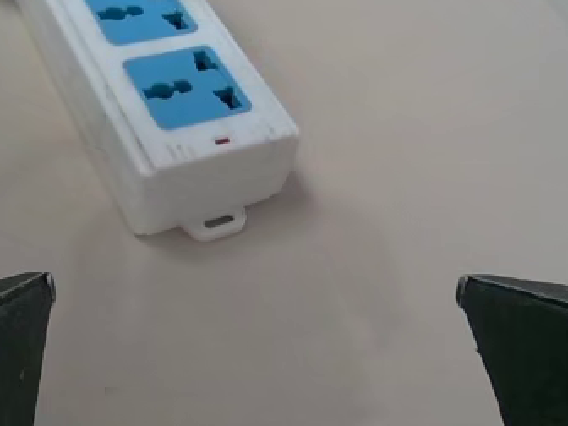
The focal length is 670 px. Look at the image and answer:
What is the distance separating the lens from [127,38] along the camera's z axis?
0.734 feet

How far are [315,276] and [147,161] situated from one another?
0.070 m

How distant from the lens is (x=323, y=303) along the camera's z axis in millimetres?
223

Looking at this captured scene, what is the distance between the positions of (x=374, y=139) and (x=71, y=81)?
0.120m

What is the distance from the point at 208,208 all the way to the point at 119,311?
4.6 cm

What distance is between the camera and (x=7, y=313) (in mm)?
79

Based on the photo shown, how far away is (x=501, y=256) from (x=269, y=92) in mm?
106

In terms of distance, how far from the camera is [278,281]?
0.223 meters

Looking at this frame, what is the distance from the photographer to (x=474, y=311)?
0.338ft

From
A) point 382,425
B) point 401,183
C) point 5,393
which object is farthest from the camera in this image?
point 401,183

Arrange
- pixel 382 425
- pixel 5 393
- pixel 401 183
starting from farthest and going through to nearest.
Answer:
1. pixel 401 183
2. pixel 382 425
3. pixel 5 393

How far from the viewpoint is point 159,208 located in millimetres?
208

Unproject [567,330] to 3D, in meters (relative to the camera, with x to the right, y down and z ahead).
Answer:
(0.032, 0.014, 0.080)

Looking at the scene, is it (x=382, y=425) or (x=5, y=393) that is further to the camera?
(x=382, y=425)

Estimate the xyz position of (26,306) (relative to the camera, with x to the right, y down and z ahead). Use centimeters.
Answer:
(-3.5, 1.3, 8.8)

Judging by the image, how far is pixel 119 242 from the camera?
0.706 ft

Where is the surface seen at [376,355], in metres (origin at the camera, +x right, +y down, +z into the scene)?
(0.029, 0.045, 0.215)

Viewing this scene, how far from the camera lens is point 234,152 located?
207 millimetres

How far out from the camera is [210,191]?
0.704 feet

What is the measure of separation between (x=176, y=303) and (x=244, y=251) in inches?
1.24

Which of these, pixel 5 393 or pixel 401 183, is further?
pixel 401 183
